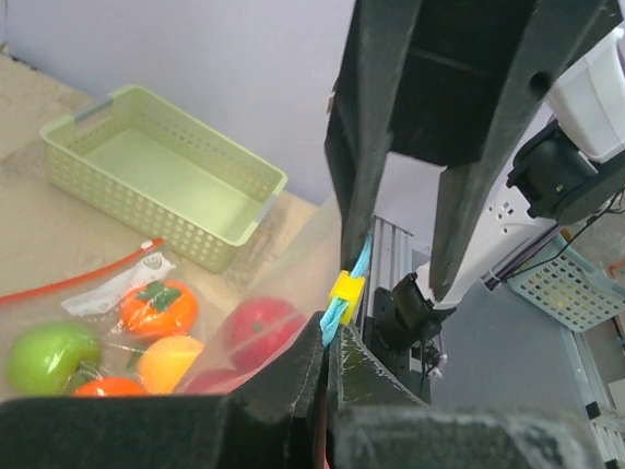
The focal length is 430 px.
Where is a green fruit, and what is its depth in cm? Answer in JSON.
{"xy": [49, 352], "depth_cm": 39.7}
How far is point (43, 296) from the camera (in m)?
0.493
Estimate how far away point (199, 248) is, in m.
0.600
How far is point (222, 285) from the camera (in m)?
0.628
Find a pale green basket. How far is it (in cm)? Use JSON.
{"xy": [132, 155], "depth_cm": 69.7}
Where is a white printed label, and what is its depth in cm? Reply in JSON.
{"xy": [151, 268], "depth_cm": 55.0}
